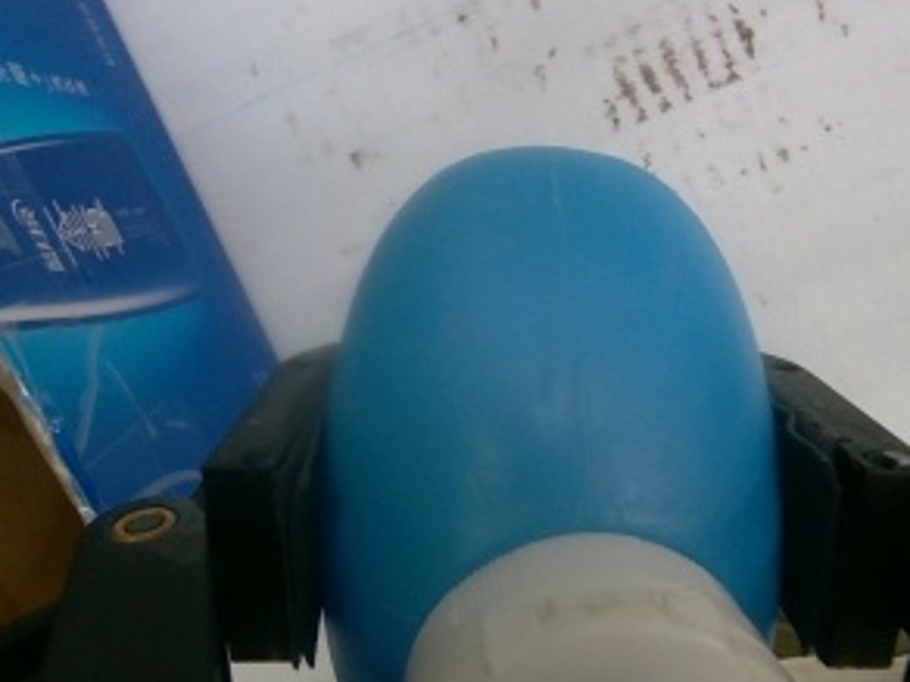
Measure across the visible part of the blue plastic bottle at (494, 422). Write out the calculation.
Physical span ≈ 5.7 cm
Endpoints: (333, 460), (758, 361)
Span in pixels = √((758 - 333)² + (460 - 361)²) = 436 px
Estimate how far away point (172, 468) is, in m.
0.21
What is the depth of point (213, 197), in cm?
31.1
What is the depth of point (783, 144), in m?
0.31
